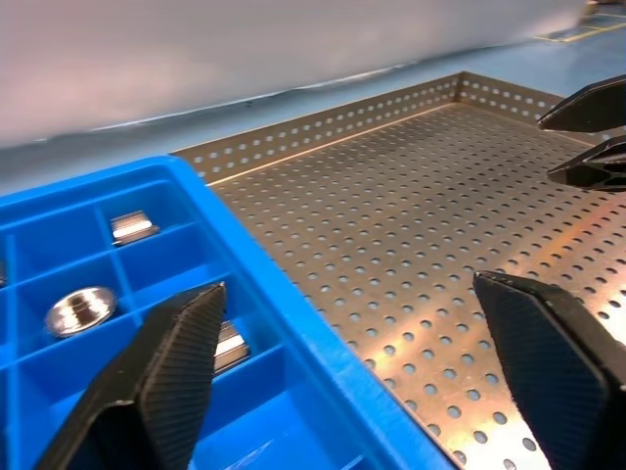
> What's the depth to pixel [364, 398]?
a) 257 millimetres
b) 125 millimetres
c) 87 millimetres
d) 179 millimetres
b) 125 millimetres
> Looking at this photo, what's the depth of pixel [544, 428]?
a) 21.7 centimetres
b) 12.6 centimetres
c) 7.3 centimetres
c) 7.3 centimetres
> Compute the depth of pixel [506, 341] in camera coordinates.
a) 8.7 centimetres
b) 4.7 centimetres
a) 8.7 centimetres
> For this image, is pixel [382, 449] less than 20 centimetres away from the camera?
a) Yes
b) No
a) Yes
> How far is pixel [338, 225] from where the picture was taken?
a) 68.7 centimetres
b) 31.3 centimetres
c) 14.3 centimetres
b) 31.3 centimetres
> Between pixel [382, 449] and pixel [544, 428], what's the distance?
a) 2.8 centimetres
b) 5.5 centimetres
b) 5.5 centimetres
